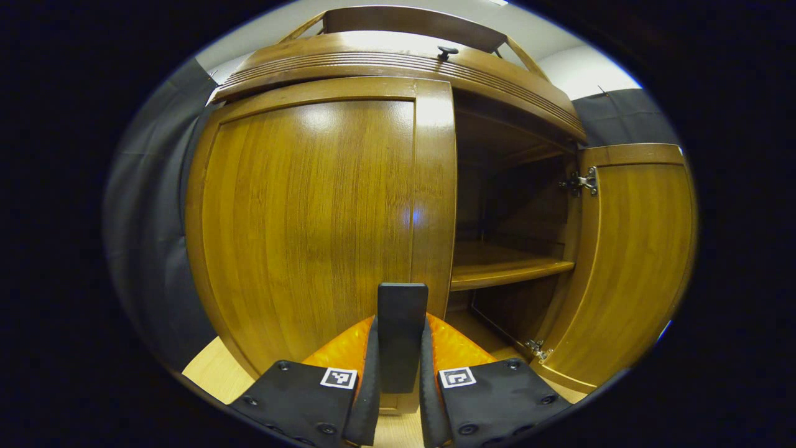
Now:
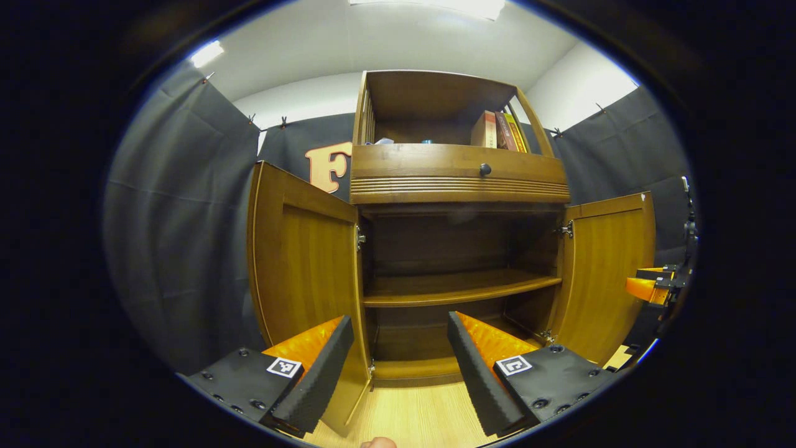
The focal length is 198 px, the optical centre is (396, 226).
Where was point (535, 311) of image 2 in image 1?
[524, 311]
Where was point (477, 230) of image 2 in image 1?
hidden
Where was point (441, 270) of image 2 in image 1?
hidden
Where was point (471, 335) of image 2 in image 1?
on the gripper
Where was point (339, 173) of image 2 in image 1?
hidden
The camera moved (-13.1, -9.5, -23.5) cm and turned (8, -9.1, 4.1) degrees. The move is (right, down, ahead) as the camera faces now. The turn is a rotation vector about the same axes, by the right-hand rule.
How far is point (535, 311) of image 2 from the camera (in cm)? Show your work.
In image 1: (524, 311)
Lens distortion: too large to triangulate
Estimated depth ≈ 51.8 cm
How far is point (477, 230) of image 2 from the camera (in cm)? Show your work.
In image 1: hidden, so can't triangulate
Estimated depth ≈ 75.9 cm
